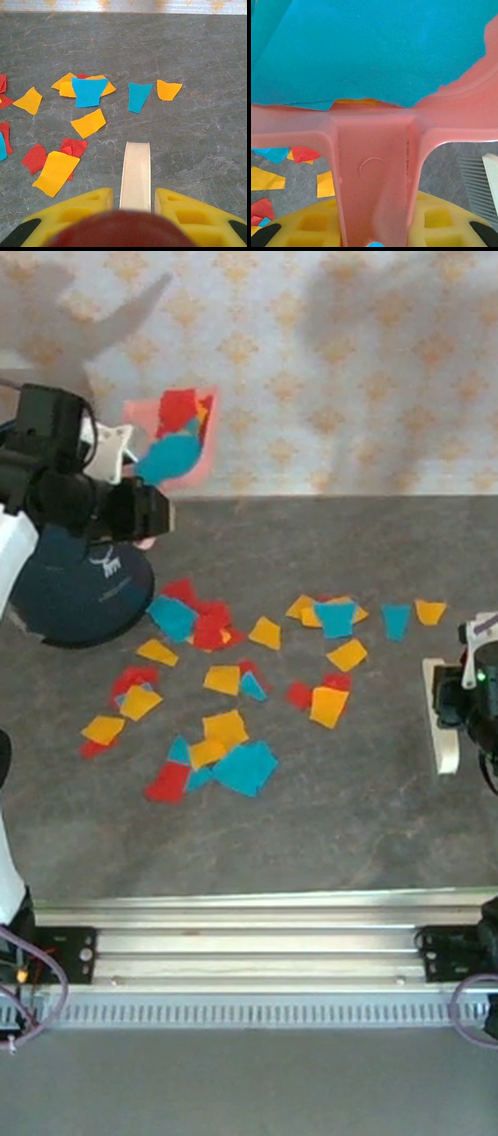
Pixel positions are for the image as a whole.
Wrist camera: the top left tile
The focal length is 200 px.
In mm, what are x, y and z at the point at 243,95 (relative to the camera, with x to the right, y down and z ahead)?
(228, -53, 369)

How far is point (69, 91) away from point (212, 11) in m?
0.413

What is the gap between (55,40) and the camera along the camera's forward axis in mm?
482

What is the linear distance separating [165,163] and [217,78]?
0.211m

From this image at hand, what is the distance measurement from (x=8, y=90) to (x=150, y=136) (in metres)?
0.297

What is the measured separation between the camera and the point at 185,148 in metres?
0.324

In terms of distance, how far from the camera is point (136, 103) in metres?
0.375

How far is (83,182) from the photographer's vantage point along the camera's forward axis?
0.310 metres

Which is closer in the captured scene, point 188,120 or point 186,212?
point 186,212

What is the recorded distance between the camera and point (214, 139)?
1.078 ft

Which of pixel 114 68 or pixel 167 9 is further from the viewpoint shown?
pixel 167 9

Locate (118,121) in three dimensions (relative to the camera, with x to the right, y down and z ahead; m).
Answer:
(-0.009, -0.003, 0.359)

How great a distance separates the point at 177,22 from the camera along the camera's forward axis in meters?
0.489

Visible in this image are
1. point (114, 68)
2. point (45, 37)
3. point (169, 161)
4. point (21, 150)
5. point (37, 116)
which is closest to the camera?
point (169, 161)

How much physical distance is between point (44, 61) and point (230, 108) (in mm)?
395

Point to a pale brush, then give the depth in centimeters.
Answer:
[136,169], 16.1 centimeters

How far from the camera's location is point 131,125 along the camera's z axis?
353 millimetres

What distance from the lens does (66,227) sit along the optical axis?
0.206ft
